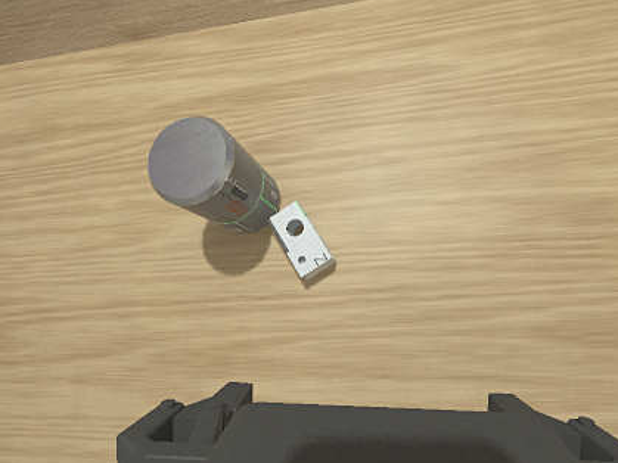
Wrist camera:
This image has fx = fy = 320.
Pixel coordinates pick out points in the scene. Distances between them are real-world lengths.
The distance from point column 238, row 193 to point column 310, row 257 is 87 mm.
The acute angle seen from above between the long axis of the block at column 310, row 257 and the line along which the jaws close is 56°.
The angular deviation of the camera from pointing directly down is 20°.
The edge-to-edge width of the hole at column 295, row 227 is 18 mm.
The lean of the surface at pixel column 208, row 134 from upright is 90°.
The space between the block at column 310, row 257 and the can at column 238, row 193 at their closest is 6 mm.
